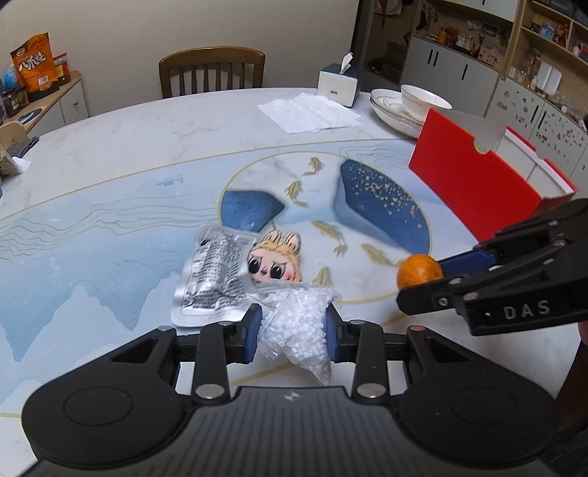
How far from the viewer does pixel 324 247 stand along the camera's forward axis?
27.1 cm

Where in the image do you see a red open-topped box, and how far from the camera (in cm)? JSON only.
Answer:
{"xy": [474, 187], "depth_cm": 29.6}

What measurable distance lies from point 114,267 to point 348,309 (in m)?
0.221

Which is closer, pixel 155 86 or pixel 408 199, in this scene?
pixel 408 199

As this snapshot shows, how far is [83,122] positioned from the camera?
0.445 metres

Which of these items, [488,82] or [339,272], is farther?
[488,82]

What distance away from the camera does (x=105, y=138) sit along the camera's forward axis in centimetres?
39.3

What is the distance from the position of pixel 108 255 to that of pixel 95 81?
3.691 feet

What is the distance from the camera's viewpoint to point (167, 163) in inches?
13.62

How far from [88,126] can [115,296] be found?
0.466m

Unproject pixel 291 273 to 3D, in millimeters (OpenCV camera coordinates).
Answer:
(0, 23, 216)

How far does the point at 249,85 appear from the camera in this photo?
42.46 inches

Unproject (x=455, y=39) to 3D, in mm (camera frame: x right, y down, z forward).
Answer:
(1539, -1926, 1681)

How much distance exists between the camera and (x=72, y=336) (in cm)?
17.2

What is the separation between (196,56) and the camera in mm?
911

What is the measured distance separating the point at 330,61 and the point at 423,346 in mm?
1486

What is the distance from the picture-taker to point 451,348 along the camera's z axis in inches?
2.98

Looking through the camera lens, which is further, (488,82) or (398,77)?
(398,77)
